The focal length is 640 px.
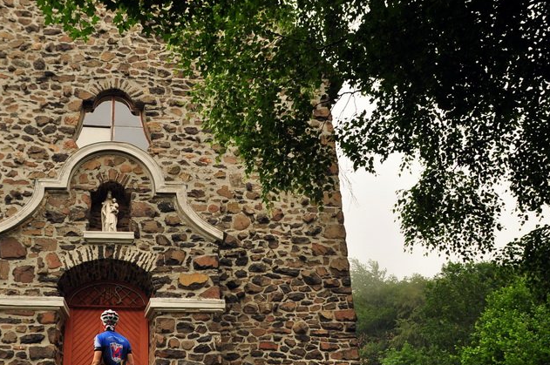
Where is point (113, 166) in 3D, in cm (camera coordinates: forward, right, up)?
(1184, -302, 30)

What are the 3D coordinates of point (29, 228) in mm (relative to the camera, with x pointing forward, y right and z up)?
(10856, -4293, -799)

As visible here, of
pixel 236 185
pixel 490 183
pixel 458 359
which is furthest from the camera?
pixel 458 359

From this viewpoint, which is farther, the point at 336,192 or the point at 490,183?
the point at 336,192

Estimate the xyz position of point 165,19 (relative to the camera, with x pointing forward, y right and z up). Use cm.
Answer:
(774, -132, 195)

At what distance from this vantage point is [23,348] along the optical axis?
9982mm

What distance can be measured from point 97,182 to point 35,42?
13.3 ft

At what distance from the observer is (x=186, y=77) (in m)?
14.2

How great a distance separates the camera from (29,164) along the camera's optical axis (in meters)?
12.5

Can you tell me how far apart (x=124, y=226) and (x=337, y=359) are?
4.84 m

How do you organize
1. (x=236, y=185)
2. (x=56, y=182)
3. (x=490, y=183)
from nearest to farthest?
(x=490, y=183) → (x=56, y=182) → (x=236, y=185)

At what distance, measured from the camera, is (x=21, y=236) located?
35.3 ft

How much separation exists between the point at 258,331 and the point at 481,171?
17.3ft

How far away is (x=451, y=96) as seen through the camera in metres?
7.89

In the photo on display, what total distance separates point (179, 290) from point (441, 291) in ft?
106

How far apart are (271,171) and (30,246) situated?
4546 millimetres

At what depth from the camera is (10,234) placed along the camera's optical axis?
35.2 feet

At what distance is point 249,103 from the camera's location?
9.47 m

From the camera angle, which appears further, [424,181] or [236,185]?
[236,185]

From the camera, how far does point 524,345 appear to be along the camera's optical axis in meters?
25.4

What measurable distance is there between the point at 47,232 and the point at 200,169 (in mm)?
3660

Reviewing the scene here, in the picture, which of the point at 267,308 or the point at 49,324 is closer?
the point at 49,324

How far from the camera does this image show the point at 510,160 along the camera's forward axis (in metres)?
9.06
